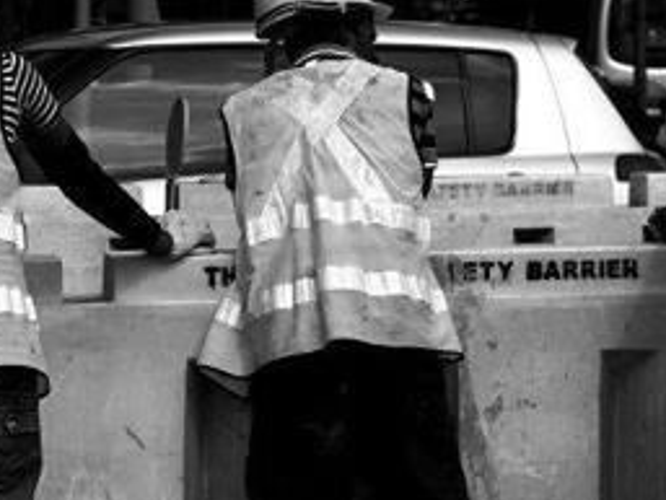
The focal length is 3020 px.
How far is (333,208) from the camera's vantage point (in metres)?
6.41

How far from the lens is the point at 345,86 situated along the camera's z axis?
21.4 feet

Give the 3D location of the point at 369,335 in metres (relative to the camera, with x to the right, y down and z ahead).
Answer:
(0.08, 0.18, 6.32)

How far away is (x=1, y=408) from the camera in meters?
6.03

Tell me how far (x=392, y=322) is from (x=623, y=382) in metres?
0.79

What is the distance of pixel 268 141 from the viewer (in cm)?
649

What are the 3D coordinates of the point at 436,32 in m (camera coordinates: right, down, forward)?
(0.36, -0.76, 10.61)

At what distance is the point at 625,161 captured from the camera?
1042cm

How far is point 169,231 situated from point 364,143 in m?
0.51

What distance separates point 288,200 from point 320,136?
0.15 m

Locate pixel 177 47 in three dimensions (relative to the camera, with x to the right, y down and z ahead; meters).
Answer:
(-0.52, -0.68, 10.20)

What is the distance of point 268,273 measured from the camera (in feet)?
21.1

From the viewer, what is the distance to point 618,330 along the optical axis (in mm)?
6872

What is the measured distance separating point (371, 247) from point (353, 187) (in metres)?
0.14

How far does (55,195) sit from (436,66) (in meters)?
2.87

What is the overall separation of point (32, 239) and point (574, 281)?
51.3 inches

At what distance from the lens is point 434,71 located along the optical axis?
10483mm

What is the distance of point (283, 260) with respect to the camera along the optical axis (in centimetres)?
642
